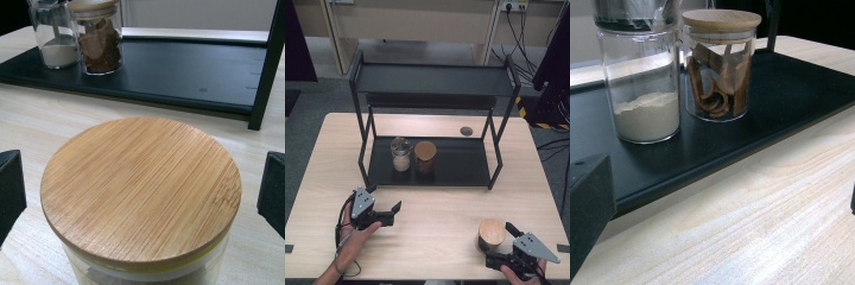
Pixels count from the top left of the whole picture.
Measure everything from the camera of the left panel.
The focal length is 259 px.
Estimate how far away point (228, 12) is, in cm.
149.3
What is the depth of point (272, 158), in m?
0.09
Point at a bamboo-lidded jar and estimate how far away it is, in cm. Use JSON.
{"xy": [140, 183], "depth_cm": 8.5}
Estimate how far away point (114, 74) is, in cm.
34.9
